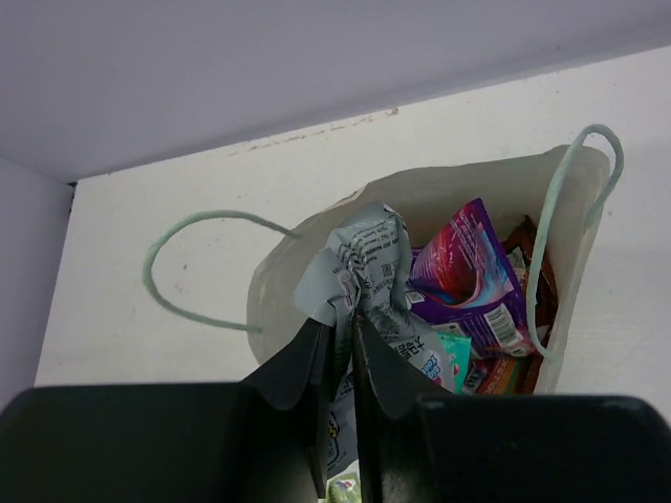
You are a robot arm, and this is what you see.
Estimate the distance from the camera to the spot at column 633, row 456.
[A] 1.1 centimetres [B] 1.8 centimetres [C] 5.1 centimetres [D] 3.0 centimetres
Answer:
D
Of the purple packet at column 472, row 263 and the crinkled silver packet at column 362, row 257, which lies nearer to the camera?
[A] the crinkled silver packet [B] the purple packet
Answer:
A
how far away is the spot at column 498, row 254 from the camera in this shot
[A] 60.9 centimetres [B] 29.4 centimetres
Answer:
B
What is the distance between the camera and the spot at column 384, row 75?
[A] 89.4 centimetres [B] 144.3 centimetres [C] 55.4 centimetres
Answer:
C
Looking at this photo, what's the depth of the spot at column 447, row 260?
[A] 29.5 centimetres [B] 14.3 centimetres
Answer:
A
